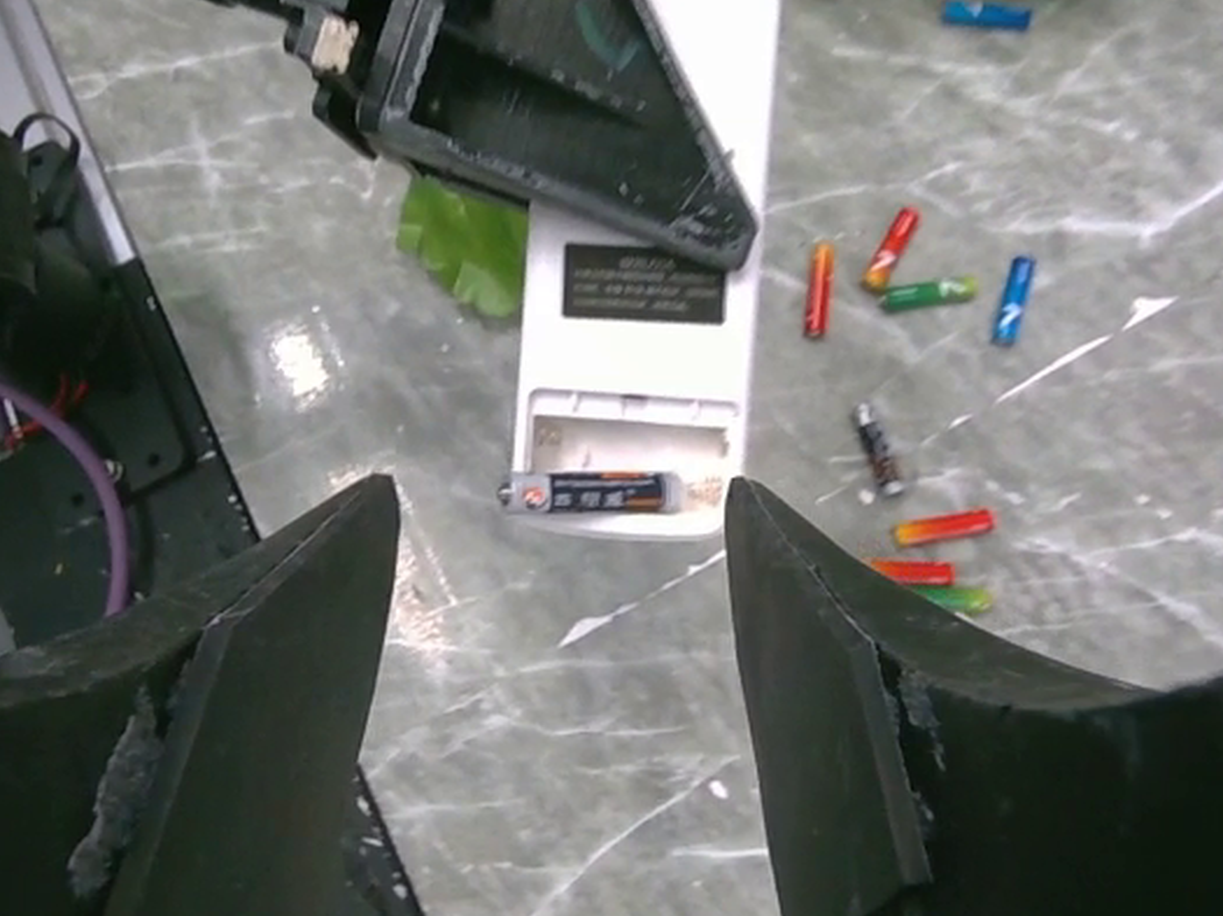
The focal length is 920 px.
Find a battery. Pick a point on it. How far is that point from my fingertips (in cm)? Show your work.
Where the fingertips would meet: pixel (557, 498), depth: about 14.9 cm
Battery: pixel (564, 492), depth: about 20.7 cm
Forward = object depth - fingertip depth = 20.7 - 14.9 = 5.8 cm
Right of the fingertips: about 0.0 cm
Down from the fingertips: about 0.6 cm
Straight-line distance = sqrt(forward^2 + right^2 + down^2) = sqrt(5.8^2 + 0.0^2 + 0.6^2) = 5.8 cm
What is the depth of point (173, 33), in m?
0.504
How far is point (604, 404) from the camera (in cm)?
21.0
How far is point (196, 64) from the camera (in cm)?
49.8
